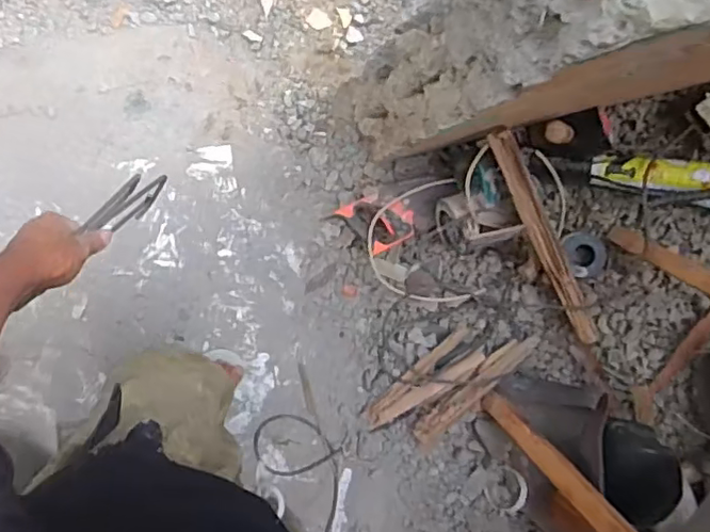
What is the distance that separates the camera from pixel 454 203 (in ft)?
3.99

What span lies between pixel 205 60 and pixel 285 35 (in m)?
0.20

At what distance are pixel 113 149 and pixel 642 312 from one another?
3.671 feet

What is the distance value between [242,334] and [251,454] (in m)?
0.26

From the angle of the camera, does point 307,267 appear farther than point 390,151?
Yes

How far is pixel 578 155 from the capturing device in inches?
48.27

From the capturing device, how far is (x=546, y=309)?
135.3 centimetres

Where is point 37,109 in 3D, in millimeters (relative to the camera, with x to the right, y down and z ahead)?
(-652, -321, 1224)

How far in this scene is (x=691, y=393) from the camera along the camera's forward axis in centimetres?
136.3

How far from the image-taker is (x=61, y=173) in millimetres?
1228

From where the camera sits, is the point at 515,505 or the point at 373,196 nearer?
the point at 373,196

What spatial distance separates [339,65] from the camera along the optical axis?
54.66 inches

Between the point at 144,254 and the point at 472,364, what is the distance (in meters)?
0.72

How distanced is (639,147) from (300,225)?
2.230 feet

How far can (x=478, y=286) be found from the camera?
1.37 m

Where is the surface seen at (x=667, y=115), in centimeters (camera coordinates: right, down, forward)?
(57.7, -28.3, 123.8)

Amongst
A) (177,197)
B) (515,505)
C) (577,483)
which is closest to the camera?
(577,483)

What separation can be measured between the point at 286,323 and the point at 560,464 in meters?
0.58

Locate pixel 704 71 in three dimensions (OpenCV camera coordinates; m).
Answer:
(0.618, -0.350, 1.189)

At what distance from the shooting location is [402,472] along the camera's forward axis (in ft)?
4.62

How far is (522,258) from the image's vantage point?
1325 mm

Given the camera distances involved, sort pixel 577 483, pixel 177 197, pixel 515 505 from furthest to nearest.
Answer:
pixel 515 505 → pixel 177 197 → pixel 577 483
